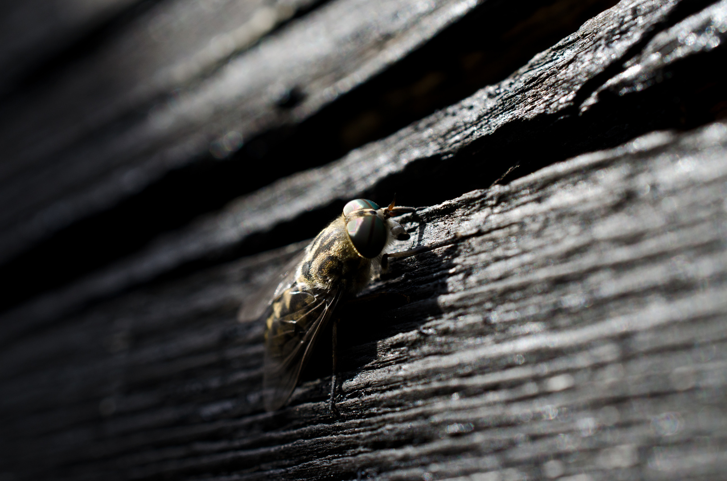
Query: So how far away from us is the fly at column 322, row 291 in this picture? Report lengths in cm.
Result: 4.1 cm
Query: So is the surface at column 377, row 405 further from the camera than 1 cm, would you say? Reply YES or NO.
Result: YES
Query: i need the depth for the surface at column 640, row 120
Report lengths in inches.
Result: 1.0 in
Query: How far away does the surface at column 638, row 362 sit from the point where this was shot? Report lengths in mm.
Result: 22 mm
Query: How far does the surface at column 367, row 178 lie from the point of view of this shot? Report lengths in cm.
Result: 3.6 cm
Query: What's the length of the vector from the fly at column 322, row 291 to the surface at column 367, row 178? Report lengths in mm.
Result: 10 mm
